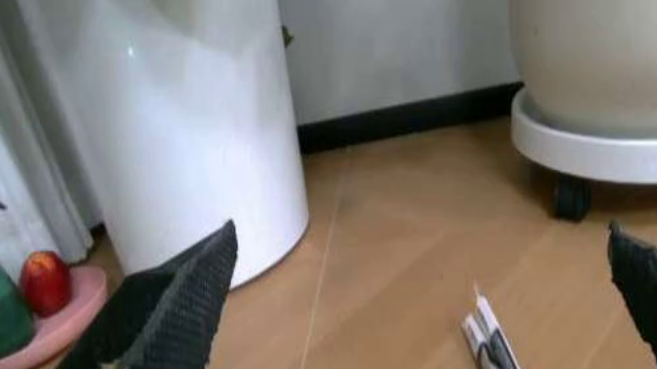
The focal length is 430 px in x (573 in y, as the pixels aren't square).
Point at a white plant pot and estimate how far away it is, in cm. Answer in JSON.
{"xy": [162, 63], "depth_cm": 57.9}
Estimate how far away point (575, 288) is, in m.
0.572
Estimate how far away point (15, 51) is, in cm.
78.5
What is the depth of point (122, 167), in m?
0.628
